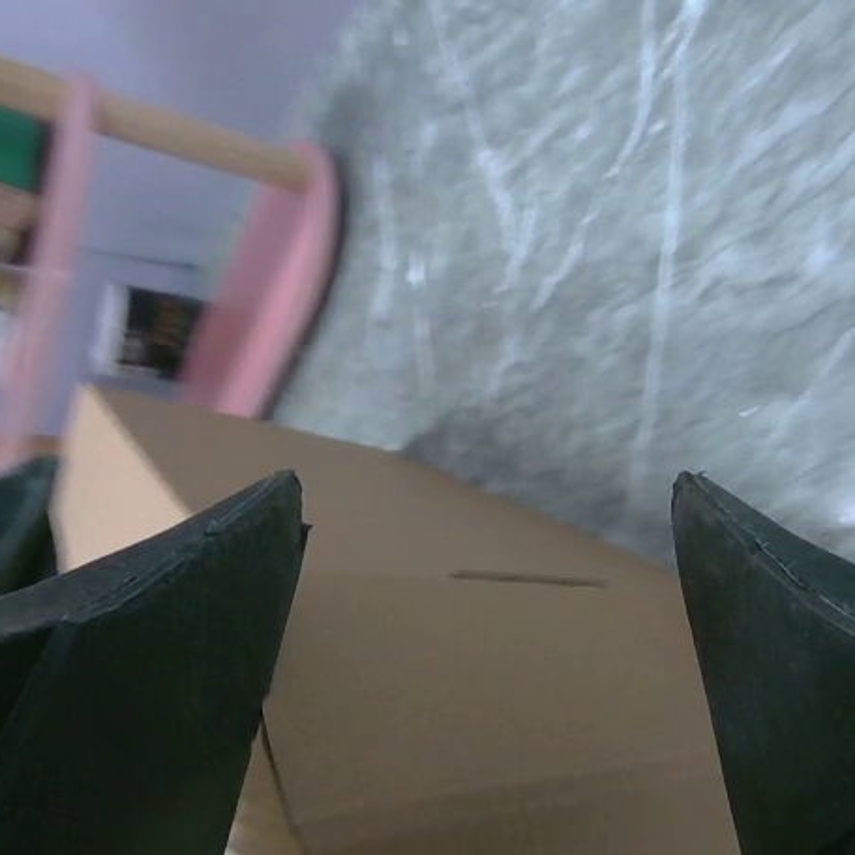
**Question:** Hey, is the box located at (488, 687) within 0.031 m of your fingertips right now? (yes/no)
**Answer:** No

